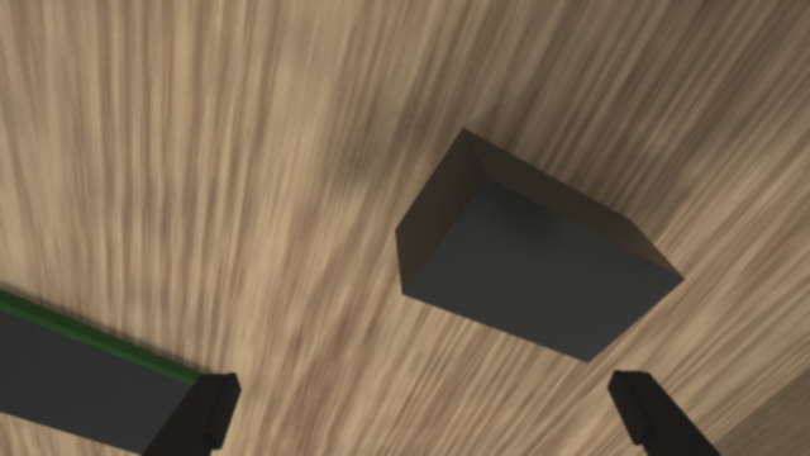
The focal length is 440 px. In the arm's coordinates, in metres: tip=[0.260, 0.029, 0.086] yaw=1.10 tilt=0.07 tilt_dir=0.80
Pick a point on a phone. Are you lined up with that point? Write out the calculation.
Phone: pixel (84, 378)
Going straight down, the gripper lands at: (414, 298)
Offset right in the image ≈ -0.145 m
Offset up in the image ≈ -0.068 m
Image right, in the arm's axes = (cos(yaw), sin(yaw)) = (cos(1.10), sin(1.10)) = (0.454, 0.891)
Image up, in the arm's axes = (-sin(yaw), cos(yaw)) = (-0.891, 0.454)
Move = offset right · image right + offset up · image up = -0.145 · (0.454, 0.891) + (-0.068) · (-0.891, 0.454) = (-0.005, -0.160) m
New position = tip + move = (0.260, 0.029) + (-0.005, -0.160) = (0.255, -0.131) m
Distance to move = √((-0.005)² + (-0.160)²) = 0.160 m
Lined up (within 0.02 m)? 0.160 ≥ 0.02, so no
